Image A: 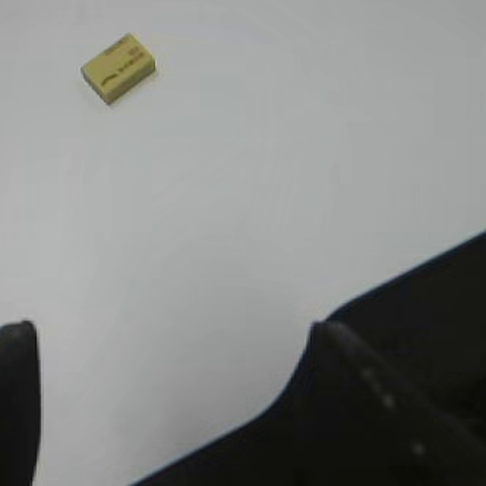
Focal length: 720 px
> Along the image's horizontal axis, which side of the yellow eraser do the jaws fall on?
right
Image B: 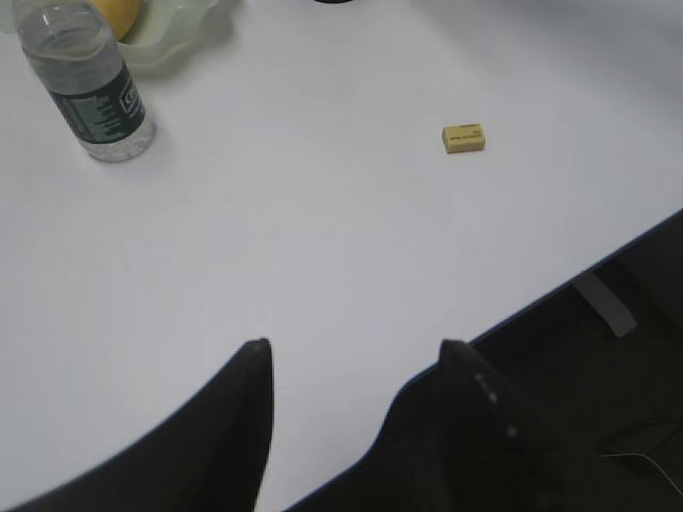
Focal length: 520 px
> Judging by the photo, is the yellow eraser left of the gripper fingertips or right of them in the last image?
right
